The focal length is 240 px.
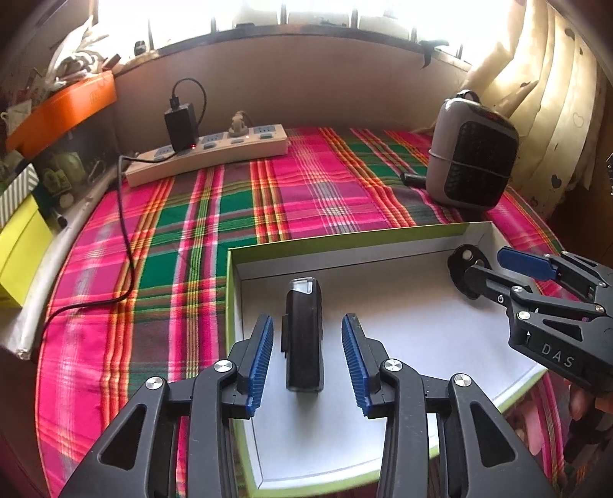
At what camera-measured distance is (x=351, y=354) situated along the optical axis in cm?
9.6

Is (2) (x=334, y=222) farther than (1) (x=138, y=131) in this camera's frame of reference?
No

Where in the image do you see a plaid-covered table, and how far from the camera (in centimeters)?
(190, 214), 22.9 centimeters

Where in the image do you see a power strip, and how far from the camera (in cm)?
(207,153), 28.3 cm

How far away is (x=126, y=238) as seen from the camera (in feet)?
0.433

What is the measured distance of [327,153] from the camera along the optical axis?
1.060 feet

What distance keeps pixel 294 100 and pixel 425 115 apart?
302 millimetres

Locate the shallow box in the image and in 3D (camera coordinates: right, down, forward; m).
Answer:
[382,244], at (0.058, -0.012, 0.173)

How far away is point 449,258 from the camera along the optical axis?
174 mm

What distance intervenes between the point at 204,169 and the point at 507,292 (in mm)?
361

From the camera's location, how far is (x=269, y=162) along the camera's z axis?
11.68 inches

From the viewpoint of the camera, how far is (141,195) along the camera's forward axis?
262mm

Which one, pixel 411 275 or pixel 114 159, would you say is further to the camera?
pixel 114 159

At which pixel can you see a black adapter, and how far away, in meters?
(182, 123), 0.257 meters

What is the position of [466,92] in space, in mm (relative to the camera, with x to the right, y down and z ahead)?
(199, -209, 185)

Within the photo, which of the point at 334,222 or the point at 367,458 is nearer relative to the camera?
the point at 367,458

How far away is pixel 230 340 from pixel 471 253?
0.193 m

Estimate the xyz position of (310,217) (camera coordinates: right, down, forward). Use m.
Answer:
(0.004, -0.041, 0.223)

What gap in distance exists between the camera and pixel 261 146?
0.972 ft

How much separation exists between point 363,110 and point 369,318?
17.74 inches

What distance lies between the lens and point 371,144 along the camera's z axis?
361 mm
